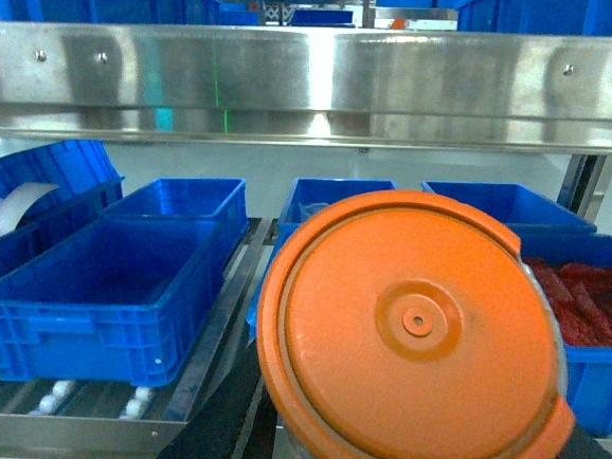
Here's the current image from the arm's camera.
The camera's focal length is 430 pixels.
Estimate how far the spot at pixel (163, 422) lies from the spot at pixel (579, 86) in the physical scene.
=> The spot at pixel (579, 86) and the spot at pixel (163, 422) sit about 669 millimeters from each other.
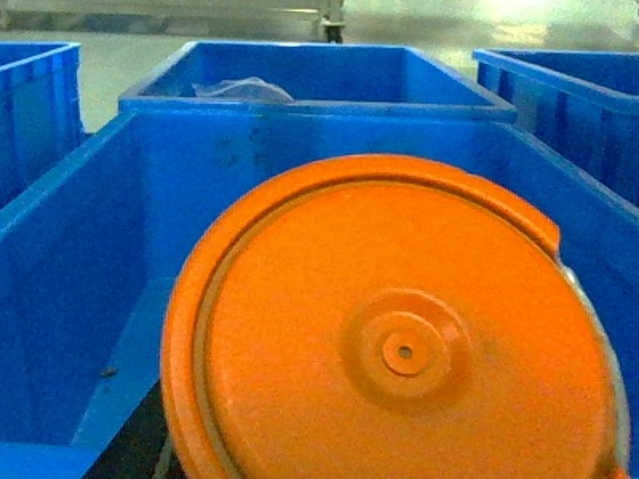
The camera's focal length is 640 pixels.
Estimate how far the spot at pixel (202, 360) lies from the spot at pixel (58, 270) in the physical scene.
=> The spot at pixel (58, 270) and the spot at pixel (202, 360) sit about 305 millimeters from each other.
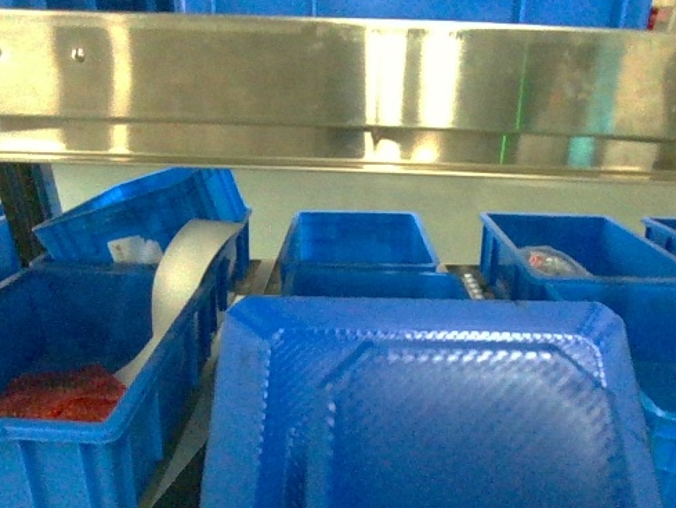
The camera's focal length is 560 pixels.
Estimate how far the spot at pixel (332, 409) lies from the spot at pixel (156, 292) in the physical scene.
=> The spot at pixel (156, 292) and the spot at pixel (332, 409) sit about 986 millimeters from each other.
